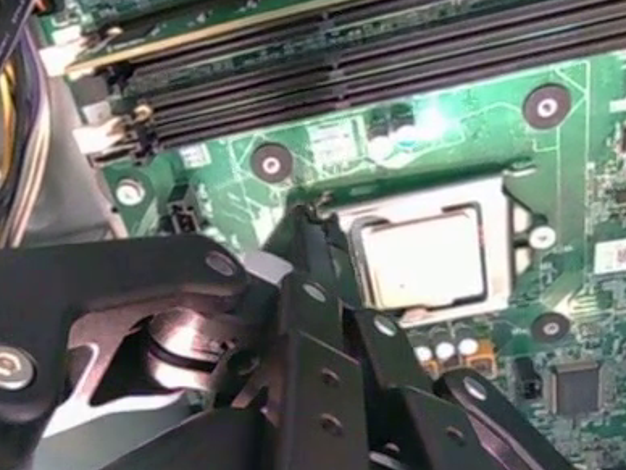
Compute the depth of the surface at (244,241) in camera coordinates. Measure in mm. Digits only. 201
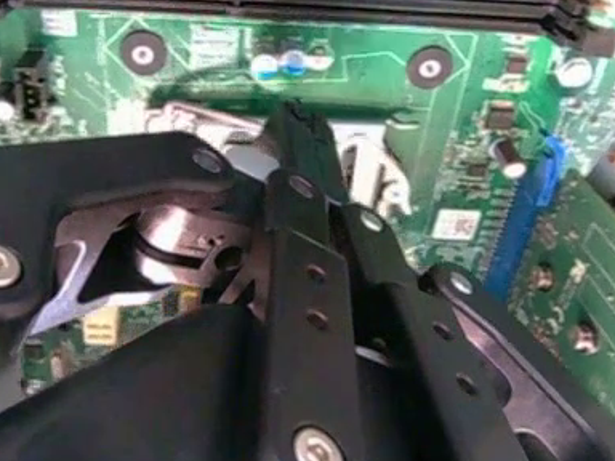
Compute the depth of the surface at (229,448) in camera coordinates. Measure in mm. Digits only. 69
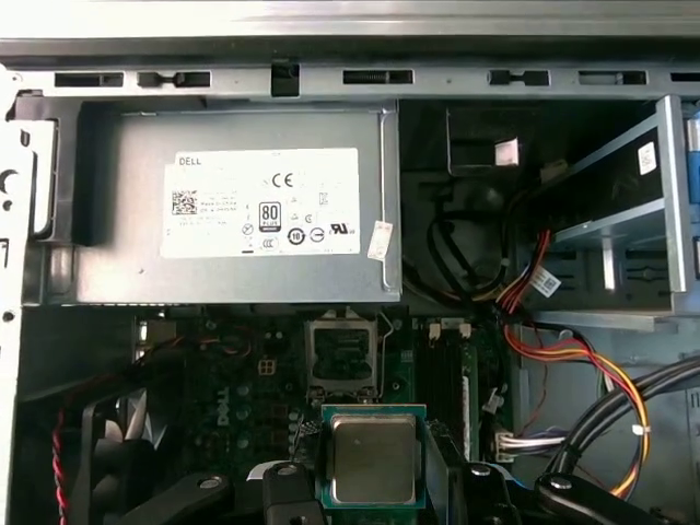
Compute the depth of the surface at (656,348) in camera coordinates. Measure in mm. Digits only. 270
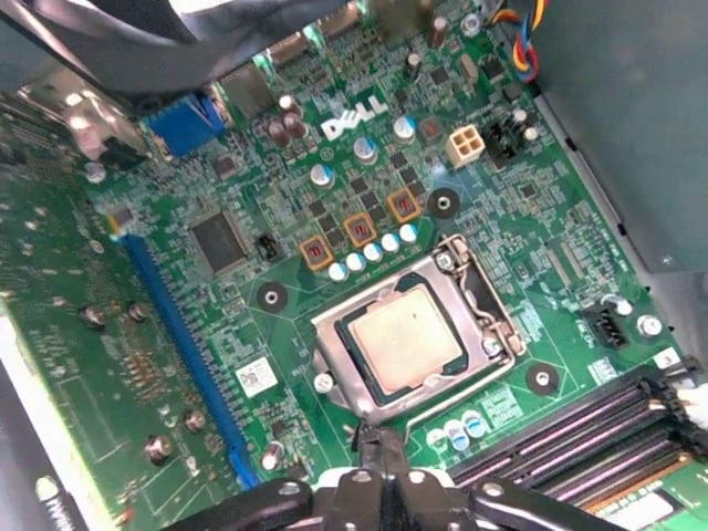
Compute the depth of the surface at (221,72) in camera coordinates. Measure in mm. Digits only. 121
